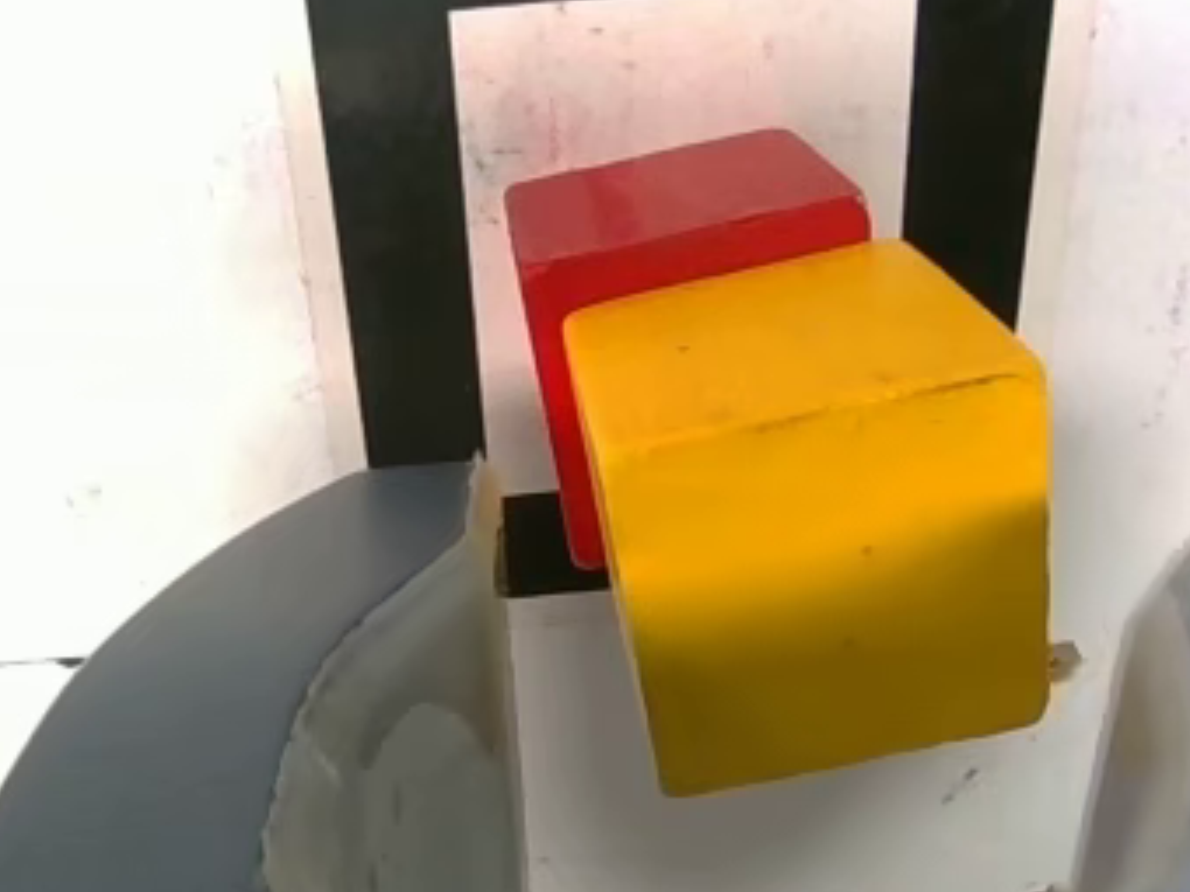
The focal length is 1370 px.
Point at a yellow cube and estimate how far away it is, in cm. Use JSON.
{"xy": [827, 585], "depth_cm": 12.8}
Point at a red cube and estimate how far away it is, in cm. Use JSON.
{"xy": [663, 201], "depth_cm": 16.4}
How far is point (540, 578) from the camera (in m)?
0.22
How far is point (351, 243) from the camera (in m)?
0.19
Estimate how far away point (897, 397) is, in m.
0.12
